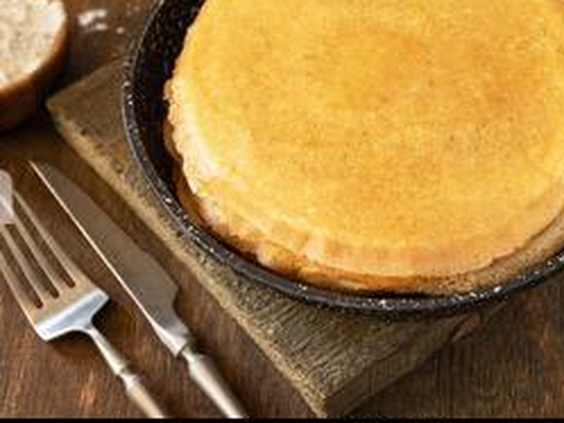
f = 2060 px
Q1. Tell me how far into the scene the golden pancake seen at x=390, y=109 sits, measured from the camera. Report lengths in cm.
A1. It's roughly 87.1 centimeters from the lens.

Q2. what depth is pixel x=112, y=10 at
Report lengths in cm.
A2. 104.6 centimeters from the camera.

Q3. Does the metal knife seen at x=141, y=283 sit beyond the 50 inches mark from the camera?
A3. no

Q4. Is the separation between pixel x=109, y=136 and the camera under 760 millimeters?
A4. no

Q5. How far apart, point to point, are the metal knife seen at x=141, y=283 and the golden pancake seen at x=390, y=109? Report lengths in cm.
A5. Roughly 14.3 centimeters.

